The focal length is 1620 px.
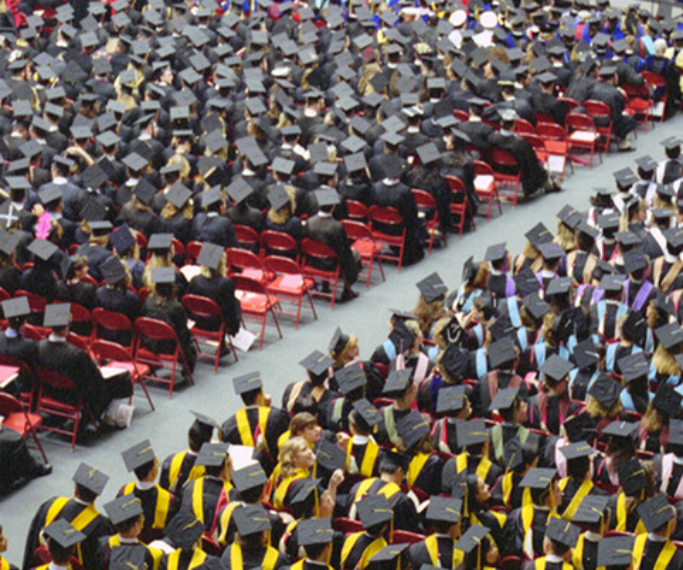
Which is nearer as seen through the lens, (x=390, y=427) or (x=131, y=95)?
(x=390, y=427)

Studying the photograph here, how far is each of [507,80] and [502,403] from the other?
820 centimetres

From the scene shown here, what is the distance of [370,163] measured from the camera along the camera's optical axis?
1392 cm

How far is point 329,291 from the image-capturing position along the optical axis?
43.2 feet

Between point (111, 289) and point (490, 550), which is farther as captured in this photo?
point (111, 289)

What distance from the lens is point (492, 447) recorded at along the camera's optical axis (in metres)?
8.71

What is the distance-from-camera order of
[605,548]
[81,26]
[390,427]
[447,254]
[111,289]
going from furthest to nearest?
[81,26] > [447,254] > [111,289] > [390,427] > [605,548]

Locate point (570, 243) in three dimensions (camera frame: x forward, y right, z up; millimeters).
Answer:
(11665, 1644, 302)

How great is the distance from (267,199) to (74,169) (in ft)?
5.49

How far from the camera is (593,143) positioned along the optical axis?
1642 centimetres

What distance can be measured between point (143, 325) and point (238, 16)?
28.4 feet

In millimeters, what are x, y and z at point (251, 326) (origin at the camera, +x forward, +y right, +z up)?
(12462, -692, -320)

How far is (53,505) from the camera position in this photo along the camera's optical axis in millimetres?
8005

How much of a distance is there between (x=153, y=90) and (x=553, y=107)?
3946 mm

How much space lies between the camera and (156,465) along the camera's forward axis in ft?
27.4

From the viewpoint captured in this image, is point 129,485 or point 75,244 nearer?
point 129,485

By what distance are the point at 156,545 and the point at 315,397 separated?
1.71 metres

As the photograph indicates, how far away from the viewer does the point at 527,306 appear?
10.3m

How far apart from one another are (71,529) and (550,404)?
10.3 feet

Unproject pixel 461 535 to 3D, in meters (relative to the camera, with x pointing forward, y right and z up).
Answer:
(7.90, 0.58, -1.21)

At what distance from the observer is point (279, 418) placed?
9082 mm

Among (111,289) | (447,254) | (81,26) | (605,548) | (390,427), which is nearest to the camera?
(605,548)

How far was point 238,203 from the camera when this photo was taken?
12781mm
